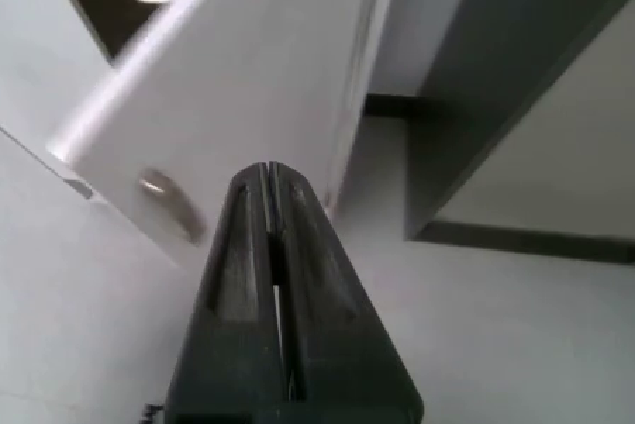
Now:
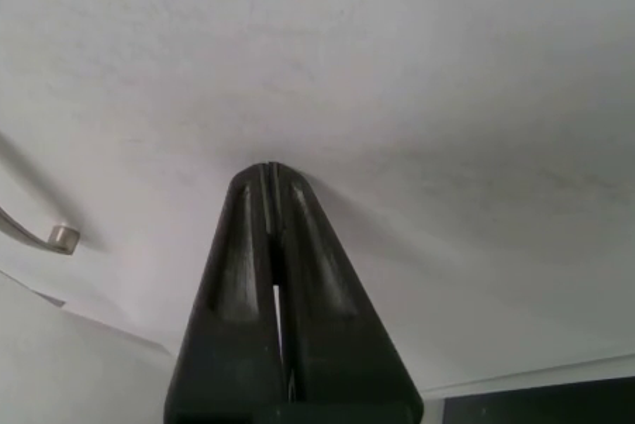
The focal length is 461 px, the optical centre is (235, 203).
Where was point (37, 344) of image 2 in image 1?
[76, 233]
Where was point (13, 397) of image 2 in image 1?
[65, 274]
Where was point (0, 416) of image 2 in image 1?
[59, 288]
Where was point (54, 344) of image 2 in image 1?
[89, 230]
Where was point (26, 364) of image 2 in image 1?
[70, 249]
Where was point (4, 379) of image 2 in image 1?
[56, 262]
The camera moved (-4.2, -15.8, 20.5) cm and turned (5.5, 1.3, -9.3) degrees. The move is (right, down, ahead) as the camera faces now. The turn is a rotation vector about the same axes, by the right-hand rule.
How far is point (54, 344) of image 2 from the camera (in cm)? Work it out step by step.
Match in image 1: (89, 230)
Lens distortion: small
Without the rotation = (89, 230) rotated by (-5.5, -1.3, 9.3) degrees = (70, 250)
Parallax in y = 250 - 344 = -94 px
Pixels from centre = 250 - 203 = 47 px
Depth = (focal length × move down - pixels from centre × move ahead) / parallax = (461 × (-15.8) - 47 × 20.5) / (-94) = (-7283.8 - 963.5) / (-94) = -8247.3 / (-94) = 87.7 cm
